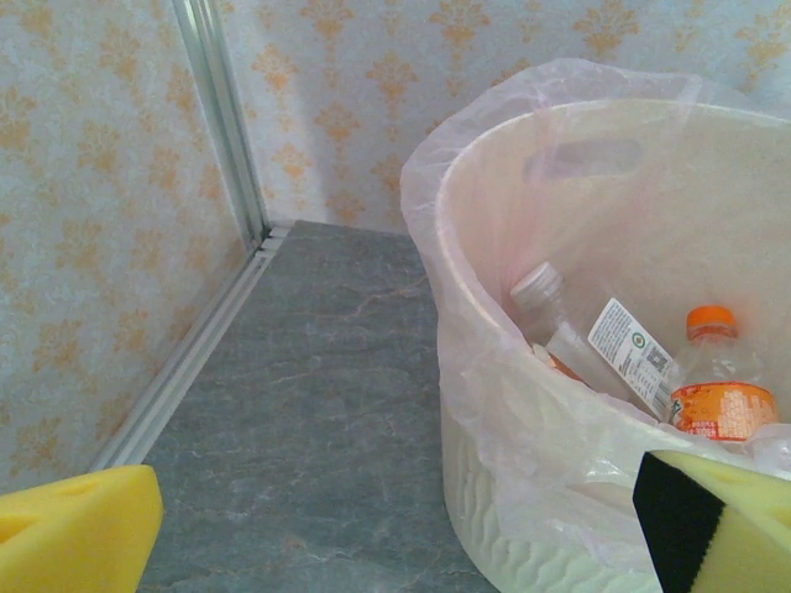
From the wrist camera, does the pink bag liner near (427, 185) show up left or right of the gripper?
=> That's right.
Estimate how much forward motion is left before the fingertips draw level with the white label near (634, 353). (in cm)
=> That'd be 23.8 cm.
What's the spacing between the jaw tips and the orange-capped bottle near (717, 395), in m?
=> About 0.303 m straight-line.
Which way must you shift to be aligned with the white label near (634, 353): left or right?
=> right
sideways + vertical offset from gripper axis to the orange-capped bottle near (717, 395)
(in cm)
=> It's 20.7 cm to the right and 12.0 cm down in the gripper's frame.
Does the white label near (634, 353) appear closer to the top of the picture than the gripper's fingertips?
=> Yes.
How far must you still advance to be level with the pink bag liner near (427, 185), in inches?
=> About 7.3 in.
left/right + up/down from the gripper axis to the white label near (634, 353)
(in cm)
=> In gripper coordinates, pointing the fingers straight at the white label near (634, 353) calls for a shift of 17.7 cm to the right and 12.2 cm down.
